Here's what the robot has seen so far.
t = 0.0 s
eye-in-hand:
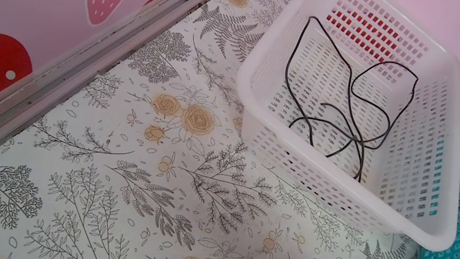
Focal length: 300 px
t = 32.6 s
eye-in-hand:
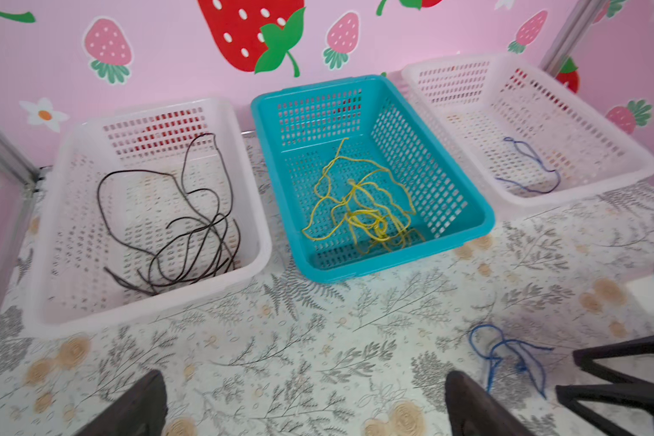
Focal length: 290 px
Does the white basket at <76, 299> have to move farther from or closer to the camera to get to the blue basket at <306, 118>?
farther
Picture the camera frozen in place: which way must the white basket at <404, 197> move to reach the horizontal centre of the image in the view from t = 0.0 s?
left
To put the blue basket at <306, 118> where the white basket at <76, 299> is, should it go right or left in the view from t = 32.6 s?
left
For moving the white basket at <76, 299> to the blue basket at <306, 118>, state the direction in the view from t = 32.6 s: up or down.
up
